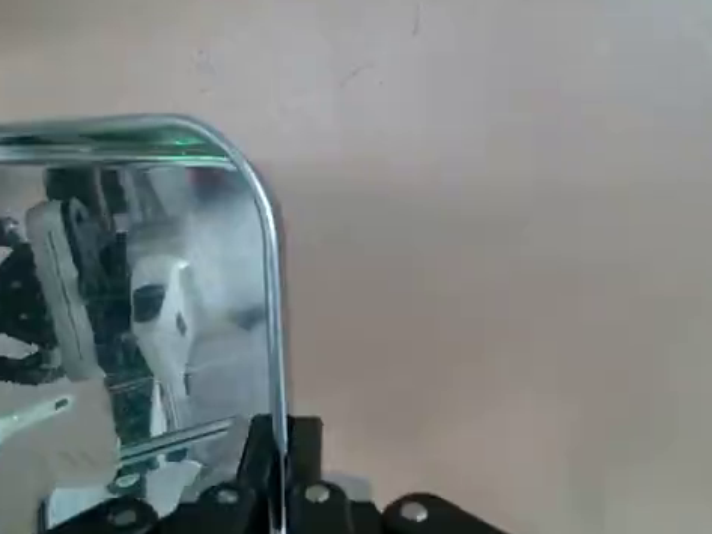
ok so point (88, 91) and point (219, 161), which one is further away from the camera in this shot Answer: Point (88, 91).
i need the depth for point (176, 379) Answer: 16.0 cm.
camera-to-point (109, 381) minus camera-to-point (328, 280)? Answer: -32.6 cm.
